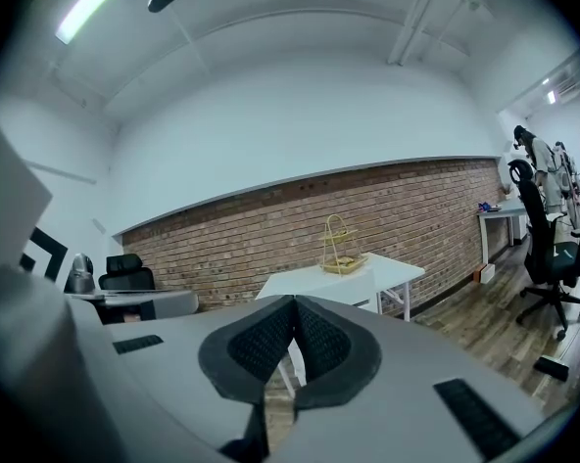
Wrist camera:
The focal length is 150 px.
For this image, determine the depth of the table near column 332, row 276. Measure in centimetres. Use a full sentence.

The z-distance from the camera to the table near column 332, row 276 is 78.6 cm.

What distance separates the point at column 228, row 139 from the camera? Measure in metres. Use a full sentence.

The point at column 228, row 139 sits 1.038 m from the camera.

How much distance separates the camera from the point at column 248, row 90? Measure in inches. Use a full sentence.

In this image, the depth of the point at column 248, row 90 is roughly 40.3 in.

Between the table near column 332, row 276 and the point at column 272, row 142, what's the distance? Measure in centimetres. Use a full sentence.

The estimated distance from the point at column 272, row 142 to the table near column 332, row 276 is 101.6 cm.

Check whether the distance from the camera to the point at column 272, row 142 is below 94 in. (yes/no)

Yes

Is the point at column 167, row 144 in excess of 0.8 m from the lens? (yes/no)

Yes

